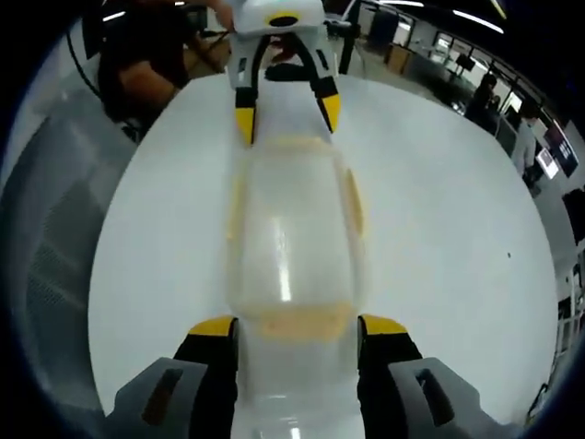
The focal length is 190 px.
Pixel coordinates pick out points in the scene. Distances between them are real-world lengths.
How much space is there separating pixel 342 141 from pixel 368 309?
19.7 centimetres

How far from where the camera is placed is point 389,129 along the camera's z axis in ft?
0.875

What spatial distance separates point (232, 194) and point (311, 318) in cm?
13.0

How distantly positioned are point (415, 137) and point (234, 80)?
0.296 m

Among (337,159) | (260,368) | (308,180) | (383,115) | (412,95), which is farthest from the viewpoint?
(412,95)

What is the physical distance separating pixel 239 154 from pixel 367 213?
151 millimetres

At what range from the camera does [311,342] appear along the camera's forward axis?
0.121 m

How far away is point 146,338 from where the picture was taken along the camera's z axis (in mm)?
105

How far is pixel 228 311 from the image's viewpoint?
0.128 m

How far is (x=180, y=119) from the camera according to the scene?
0.249m

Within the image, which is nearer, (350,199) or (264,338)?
(264,338)

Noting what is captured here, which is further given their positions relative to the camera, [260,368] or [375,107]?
[375,107]

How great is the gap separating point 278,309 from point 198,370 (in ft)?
0.280

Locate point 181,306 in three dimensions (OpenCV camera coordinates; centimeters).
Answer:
(-8.8, 6.8, 12.5)

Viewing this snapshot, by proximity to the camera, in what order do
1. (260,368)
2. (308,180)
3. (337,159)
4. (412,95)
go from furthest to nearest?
(412,95) > (337,159) > (308,180) > (260,368)

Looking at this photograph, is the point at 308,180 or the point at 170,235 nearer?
the point at 170,235

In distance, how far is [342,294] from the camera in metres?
0.139

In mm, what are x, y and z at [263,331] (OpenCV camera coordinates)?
(-22, 80, 123)

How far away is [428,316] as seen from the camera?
13.0cm

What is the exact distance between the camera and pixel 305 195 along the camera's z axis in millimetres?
183

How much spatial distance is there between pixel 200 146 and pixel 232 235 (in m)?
0.136

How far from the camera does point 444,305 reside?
134 millimetres

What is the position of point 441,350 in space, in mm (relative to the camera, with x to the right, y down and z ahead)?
(141, 123, 111)
